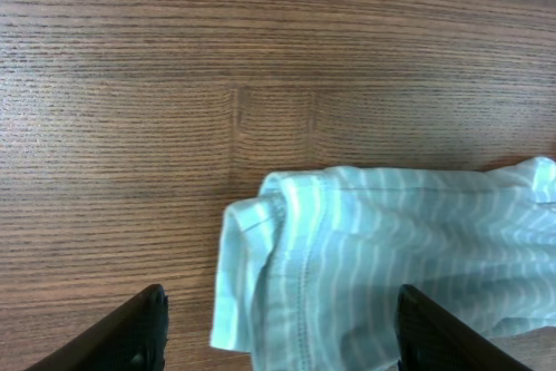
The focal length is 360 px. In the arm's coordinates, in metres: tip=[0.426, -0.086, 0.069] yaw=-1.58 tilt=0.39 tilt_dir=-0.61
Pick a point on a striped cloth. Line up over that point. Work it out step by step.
Striped cloth: at (510, 240)
Spot straight below the gripper: (246, 224)
Gap right in the picture ~ 0.152 m
Gap up in the picture ~ -0.018 m
Picture right, in the arm's axes = (cos(yaw), sin(yaw)) = (cos(-1.58), sin(-1.58)) = (-0.009, -1.000)
Picture up, in the arm's axes = (-sin(yaw), cos(yaw)) = (1.000, -0.009)
Move = gap right * picture right + gap up * picture up = 0.152 * (-0.009, -1.000) + (-0.018) * (1.000, -0.009) = (-0.019, -0.152) m
New position = tip + move = (0.426, -0.086) + (-0.019, -0.152) = (0.407, -0.238) m
Distance to move = sqrt((-0.019)**2 + (-0.152)**2) = 0.153 m
Lined up to begin with (within 0.02 m)? 0.153 >= 0.02, so no
